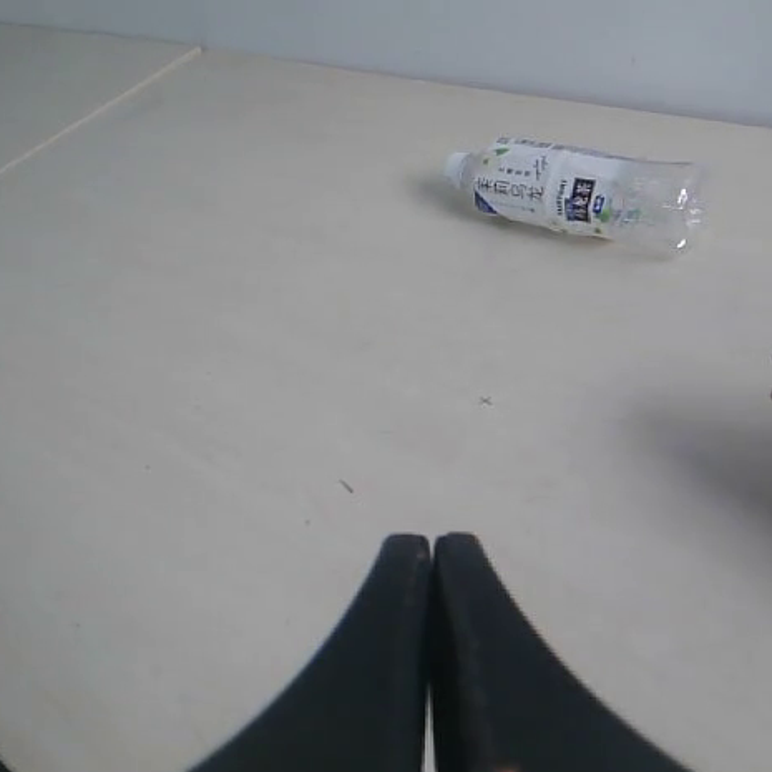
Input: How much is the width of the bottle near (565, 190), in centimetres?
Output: Approximately 6.0 centimetres
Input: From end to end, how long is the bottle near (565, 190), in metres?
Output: Approximately 0.204 metres
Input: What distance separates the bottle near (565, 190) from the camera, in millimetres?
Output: Approximately 588 millimetres
